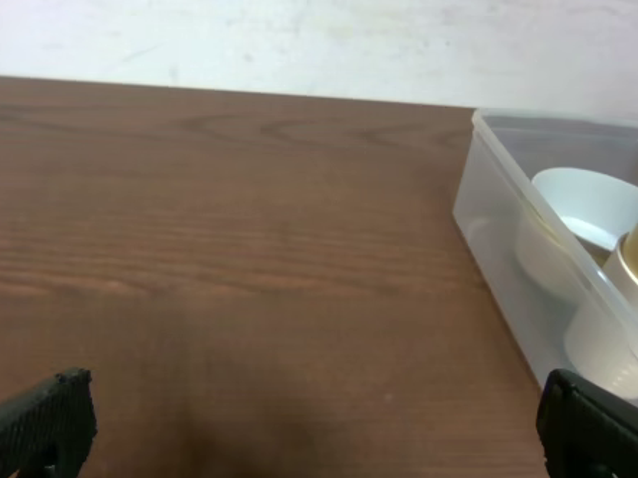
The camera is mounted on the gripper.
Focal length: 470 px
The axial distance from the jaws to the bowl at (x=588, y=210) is 29.1 cm.
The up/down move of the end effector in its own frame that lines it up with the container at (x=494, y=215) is 7.0 cm down.
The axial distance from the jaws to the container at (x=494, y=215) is 24.4 cm.
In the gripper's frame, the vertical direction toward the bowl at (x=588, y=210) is down.
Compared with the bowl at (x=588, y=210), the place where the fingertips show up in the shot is lower.
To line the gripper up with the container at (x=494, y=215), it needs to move 13.8 cm right.
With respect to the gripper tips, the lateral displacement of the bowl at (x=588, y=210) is 23.8 cm right.
